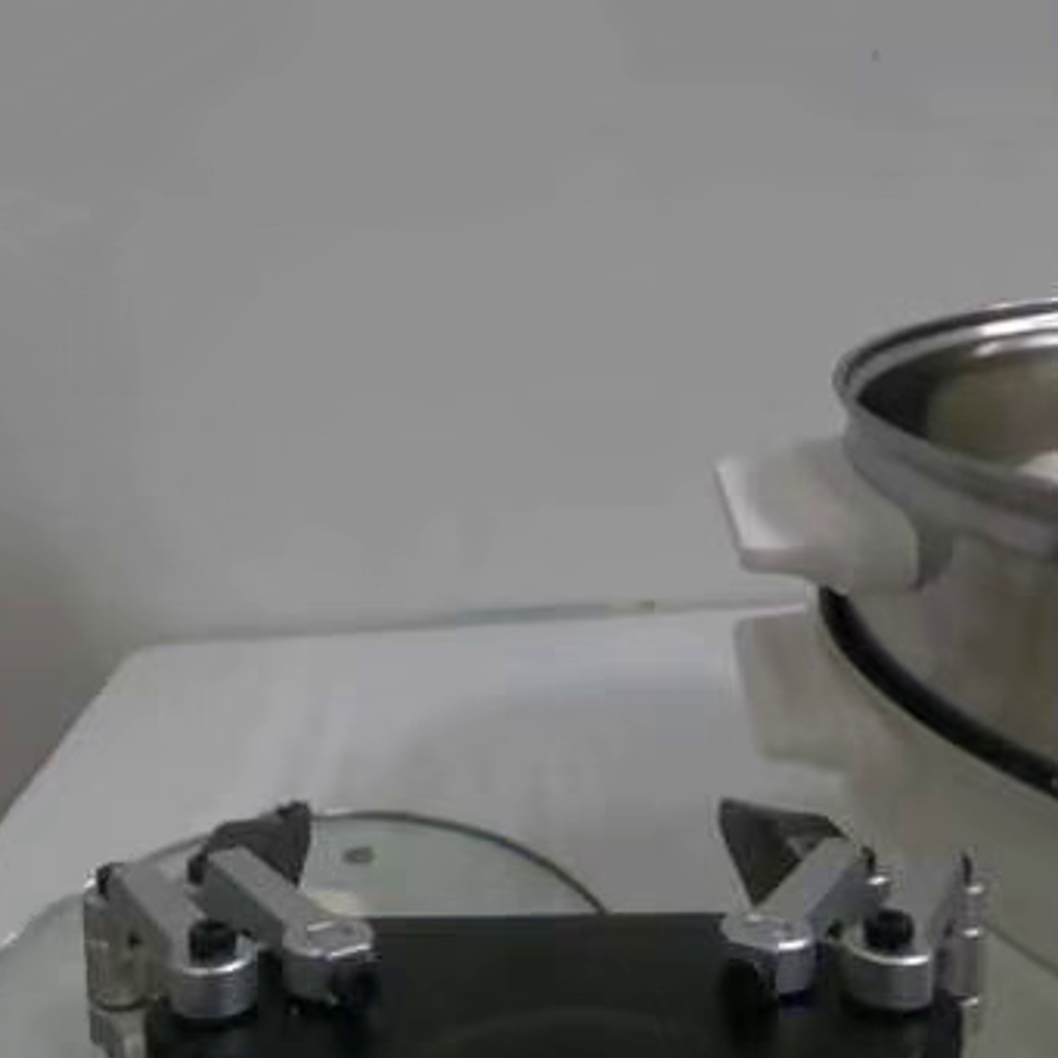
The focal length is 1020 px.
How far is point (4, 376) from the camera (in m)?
0.648
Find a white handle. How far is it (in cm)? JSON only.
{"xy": [817, 529], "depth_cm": 27.6}
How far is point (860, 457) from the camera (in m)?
0.289
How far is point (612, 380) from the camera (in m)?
0.631
